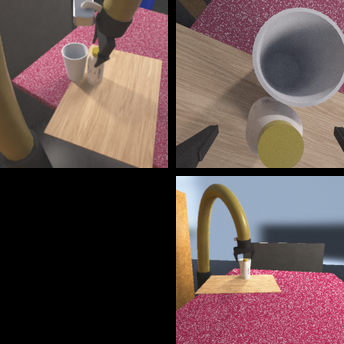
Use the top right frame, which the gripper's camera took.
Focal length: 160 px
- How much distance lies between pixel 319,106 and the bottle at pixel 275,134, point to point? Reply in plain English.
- The distance is about 5.5 inches.
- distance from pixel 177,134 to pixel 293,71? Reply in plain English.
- It's about 6.7 inches.
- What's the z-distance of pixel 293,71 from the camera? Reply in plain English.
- 8.6 inches, roughly.
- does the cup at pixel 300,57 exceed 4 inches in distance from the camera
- Yes
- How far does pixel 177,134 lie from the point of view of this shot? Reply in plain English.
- Pixel 177,134 sits about 8.5 inches away.
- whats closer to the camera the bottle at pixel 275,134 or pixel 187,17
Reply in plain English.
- the bottle at pixel 275,134
